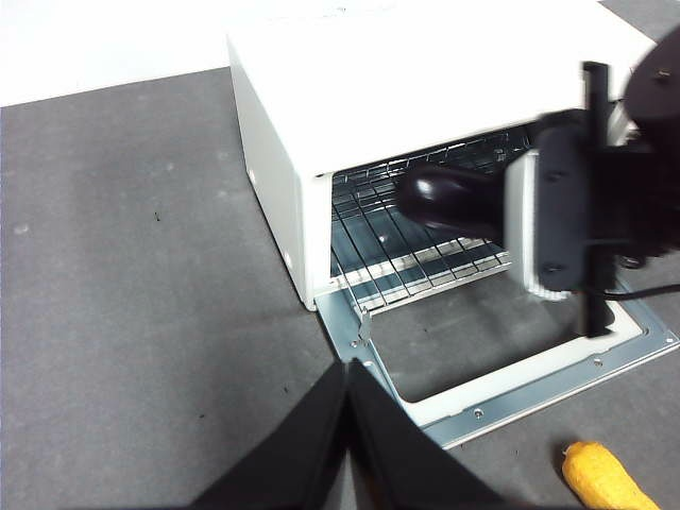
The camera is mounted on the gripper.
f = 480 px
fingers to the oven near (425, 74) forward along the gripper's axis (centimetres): 30
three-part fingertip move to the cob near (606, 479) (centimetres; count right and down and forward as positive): 19, 21, 18
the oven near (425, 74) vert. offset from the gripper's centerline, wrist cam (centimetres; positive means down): -7
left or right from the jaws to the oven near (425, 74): right
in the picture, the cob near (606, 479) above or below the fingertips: below
